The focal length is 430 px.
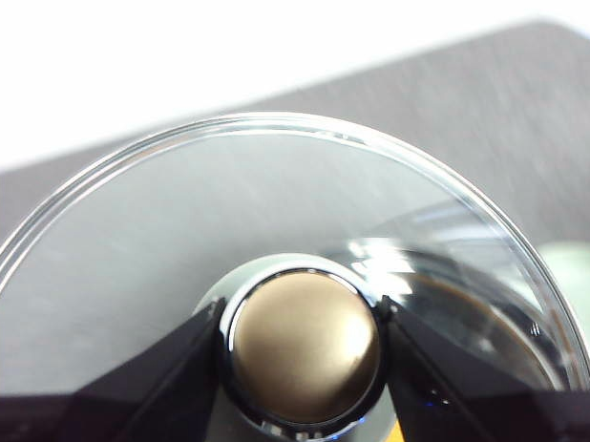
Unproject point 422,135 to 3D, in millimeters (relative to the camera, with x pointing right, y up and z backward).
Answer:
(188, 127, -639)

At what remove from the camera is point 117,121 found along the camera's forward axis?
0.652 m

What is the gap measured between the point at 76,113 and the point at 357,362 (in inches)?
25.45

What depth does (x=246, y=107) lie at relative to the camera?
2.311ft

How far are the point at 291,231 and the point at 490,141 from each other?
0.324 meters

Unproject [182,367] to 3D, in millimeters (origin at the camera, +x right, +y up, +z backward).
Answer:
(-19, -24, -73)

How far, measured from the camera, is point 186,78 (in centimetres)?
65.0

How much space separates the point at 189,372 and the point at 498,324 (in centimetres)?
20.3

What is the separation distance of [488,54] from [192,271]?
63.7 centimetres

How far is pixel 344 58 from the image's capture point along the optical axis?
75.0cm

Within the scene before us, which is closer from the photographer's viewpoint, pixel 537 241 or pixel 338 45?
pixel 537 241

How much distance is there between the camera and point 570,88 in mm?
691

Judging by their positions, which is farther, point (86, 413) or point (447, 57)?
point (447, 57)

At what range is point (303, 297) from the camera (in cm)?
8.9

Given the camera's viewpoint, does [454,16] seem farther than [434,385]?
Yes

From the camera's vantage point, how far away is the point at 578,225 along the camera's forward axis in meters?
0.513

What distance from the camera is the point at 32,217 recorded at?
0.156 metres

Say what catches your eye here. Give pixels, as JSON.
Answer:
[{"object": "glass lid", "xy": [181, 242]}]
